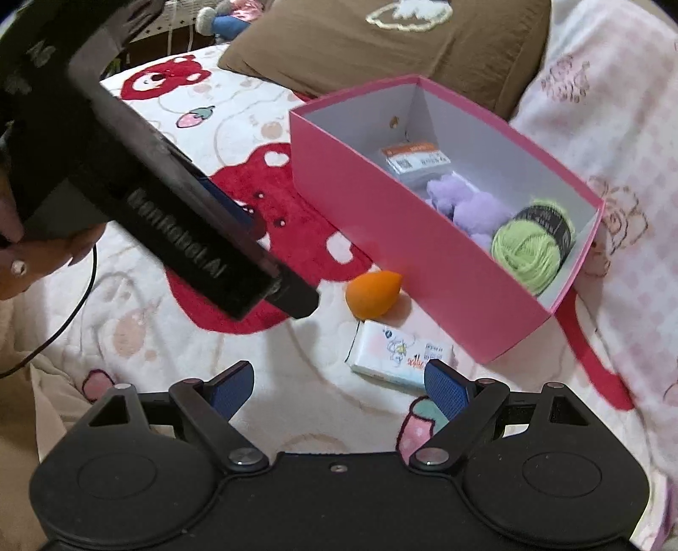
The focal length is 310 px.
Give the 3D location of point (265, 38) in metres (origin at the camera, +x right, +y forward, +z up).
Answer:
(-0.150, 0.477, 0.524)

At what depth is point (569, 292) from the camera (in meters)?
0.306

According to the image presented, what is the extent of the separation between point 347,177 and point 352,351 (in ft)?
0.477

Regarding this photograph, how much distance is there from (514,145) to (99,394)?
1.599ft

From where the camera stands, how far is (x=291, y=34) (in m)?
0.446

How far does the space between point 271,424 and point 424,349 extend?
0.440 ft

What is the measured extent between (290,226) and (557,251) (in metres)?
0.272

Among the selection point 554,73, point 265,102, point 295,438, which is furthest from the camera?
point 265,102

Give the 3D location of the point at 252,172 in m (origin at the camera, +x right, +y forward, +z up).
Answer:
(-0.107, 0.365, 0.152)

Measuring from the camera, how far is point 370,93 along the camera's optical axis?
0.312 m

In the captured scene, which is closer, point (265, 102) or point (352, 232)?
point (352, 232)

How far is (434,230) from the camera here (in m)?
0.215

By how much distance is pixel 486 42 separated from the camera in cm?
27.8

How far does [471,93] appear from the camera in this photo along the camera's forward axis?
323 millimetres

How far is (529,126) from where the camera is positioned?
298 mm

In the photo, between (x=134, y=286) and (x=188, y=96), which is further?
(x=188, y=96)

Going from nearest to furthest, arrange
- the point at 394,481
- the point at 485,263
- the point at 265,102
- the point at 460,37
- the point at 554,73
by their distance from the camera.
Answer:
the point at 394,481 → the point at 485,263 → the point at 554,73 → the point at 460,37 → the point at 265,102

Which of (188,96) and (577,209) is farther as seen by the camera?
(188,96)

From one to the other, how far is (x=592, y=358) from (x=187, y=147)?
1.970 ft

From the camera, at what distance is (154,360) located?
0.233m

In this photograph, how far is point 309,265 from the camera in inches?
11.99

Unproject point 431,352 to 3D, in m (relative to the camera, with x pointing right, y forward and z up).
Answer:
(0.076, 0.247, -0.047)

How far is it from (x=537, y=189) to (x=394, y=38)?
0.300 meters
